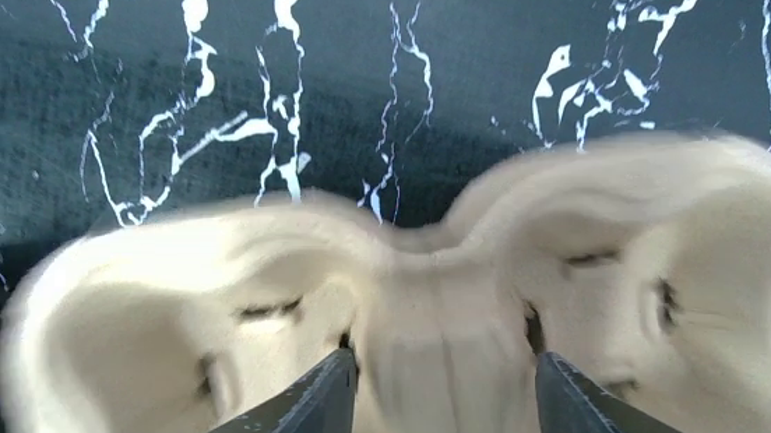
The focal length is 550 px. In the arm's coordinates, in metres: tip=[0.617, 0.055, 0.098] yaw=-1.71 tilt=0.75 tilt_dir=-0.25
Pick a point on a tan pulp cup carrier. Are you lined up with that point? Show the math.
Tan pulp cup carrier: pixel (673, 261)
Going straight down, the gripper lands at: (444, 363)
Gap right in the picture ≈ 0.074 m
Gap up in the picture ≈ 0.025 m
Picture right, in the arm's axes = (cos(yaw), sin(yaw)) = (cos(-1.71), sin(-1.71)) = (-0.139, -0.990)
Picture up, in the arm's axes = (-sin(yaw), cos(yaw)) = (0.990, -0.139)
Move = gap right × picture right + gap up × picture up = 0.074 × (-0.139, -0.990) + 0.025 × (0.990, -0.139) = (0.014, -0.077) m
Target = tip + move = (0.617, 0.055) + (0.014, -0.077) = (0.631, -0.022) m
Distance to move = √(0.014² + (-0.077)²) = 0.078 m
Lined up (within 0.02 m)? 0.078 ≥ 0.02, so no
